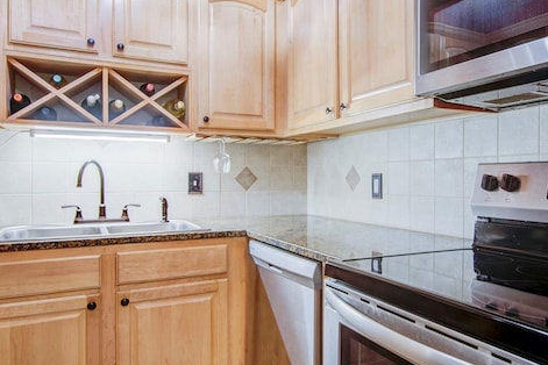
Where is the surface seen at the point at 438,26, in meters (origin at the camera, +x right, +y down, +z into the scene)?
(0.46, -0.44, 1.16)

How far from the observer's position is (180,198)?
7.69ft

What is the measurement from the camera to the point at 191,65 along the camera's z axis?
2076mm

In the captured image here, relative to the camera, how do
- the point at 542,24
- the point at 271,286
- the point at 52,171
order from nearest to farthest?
the point at 542,24 → the point at 271,286 → the point at 52,171

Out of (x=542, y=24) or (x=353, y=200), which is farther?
(x=353, y=200)

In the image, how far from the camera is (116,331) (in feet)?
5.71

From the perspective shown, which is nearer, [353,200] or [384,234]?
[384,234]

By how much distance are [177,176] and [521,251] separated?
172cm

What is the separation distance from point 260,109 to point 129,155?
2.31 ft

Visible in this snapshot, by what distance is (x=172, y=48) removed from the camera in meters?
2.04

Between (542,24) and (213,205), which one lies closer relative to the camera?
(542,24)

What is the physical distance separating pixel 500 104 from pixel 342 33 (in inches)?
27.6

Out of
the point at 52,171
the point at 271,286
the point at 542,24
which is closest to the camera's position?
the point at 542,24

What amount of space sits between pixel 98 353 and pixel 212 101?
1.19m

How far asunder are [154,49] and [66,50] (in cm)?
36

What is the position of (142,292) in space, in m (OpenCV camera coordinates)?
(-0.52, 0.44, 1.77)

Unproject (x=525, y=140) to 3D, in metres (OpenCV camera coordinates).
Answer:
(0.81, -0.14, 1.30)

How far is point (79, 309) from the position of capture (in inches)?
66.5

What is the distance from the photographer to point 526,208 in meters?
1.14

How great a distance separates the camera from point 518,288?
2.77 feet

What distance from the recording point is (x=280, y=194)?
257cm

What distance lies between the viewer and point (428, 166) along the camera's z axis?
5.50 ft

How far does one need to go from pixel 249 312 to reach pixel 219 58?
1213 mm
